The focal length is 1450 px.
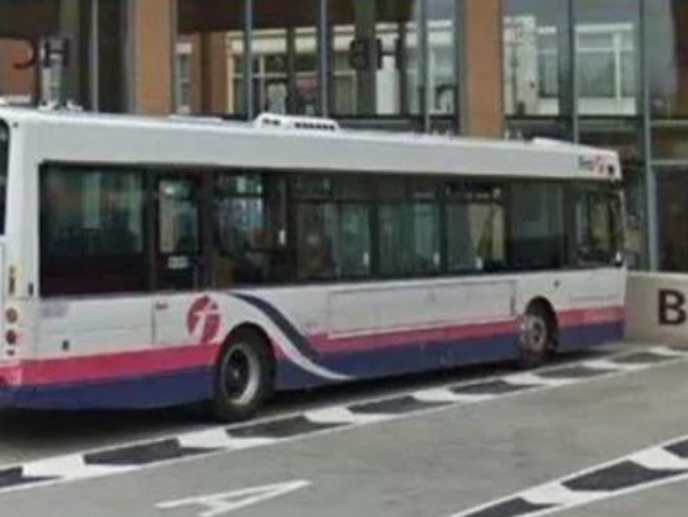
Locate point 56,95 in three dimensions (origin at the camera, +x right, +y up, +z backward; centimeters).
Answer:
(-464, 262, -2317)

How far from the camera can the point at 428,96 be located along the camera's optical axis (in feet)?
80.9

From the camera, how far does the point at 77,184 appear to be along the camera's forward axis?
12073 millimetres

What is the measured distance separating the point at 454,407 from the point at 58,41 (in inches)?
460

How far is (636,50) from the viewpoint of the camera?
25.5 m

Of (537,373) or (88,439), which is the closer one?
(88,439)

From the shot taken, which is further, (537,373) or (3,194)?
(537,373)

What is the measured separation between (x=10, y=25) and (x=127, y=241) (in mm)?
12199

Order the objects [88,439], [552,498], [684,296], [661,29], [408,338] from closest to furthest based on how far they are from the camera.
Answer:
[552,498]
[88,439]
[408,338]
[684,296]
[661,29]

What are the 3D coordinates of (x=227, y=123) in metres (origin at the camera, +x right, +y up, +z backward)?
(-1.14, 1.33, -14.16)

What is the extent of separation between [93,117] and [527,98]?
45.3ft

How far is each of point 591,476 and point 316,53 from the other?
1451cm

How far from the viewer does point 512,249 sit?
17.6 meters

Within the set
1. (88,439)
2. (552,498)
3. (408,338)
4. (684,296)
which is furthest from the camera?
(684,296)

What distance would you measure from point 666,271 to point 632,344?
4.99 m

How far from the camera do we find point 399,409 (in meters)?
14.6

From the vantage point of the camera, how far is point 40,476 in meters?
10.8

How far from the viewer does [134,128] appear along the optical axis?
41.6 feet

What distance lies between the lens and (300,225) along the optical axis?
1450cm

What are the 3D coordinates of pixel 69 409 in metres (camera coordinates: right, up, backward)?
(-2.45, -1.34, -12.87)

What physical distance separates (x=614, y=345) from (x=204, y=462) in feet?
34.4

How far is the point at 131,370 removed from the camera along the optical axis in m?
12.4

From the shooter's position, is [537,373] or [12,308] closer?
[12,308]
